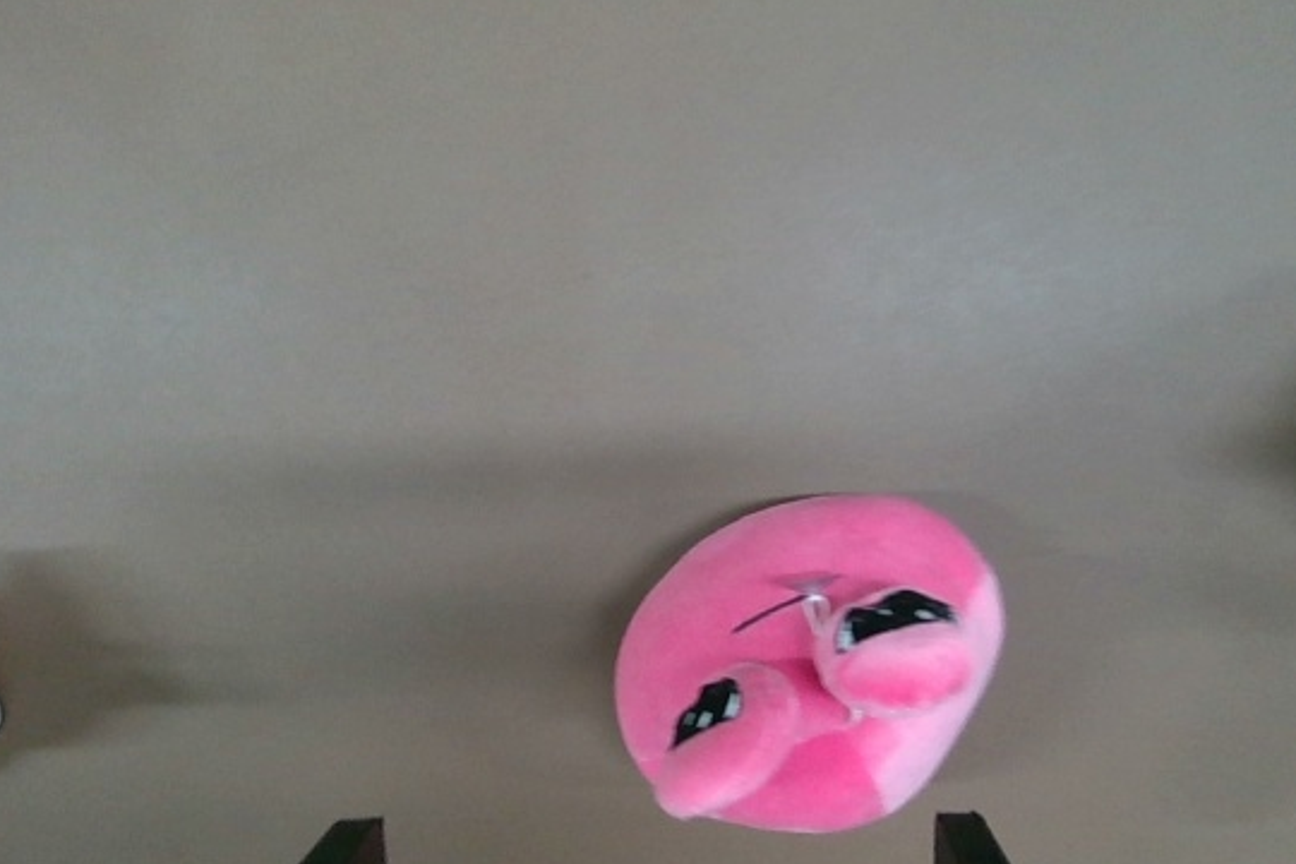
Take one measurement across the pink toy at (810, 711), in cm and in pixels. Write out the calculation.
Real size ≈ 14.9 cm
Edges: (810, 500), (810, 831)
Apparent size = 831 - 500 = 331 px
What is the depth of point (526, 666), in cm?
52.5
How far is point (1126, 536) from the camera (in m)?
0.489
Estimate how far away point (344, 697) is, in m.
0.537
